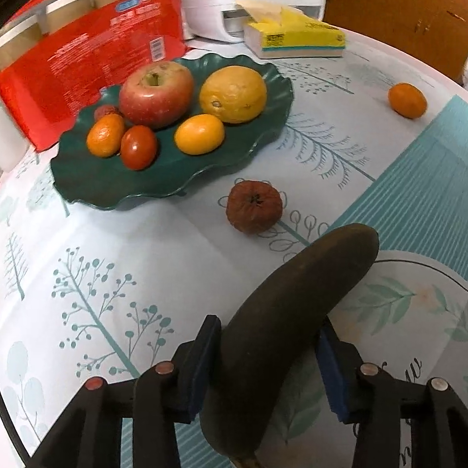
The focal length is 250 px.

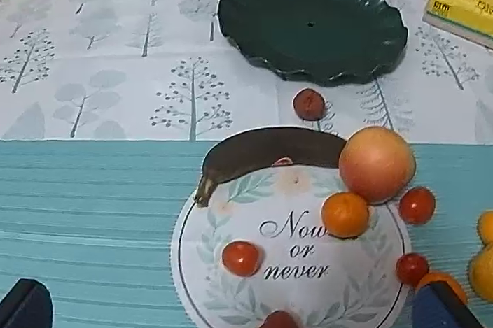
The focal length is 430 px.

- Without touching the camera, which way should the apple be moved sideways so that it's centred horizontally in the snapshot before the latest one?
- Right
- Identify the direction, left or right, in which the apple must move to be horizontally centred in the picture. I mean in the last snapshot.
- Left
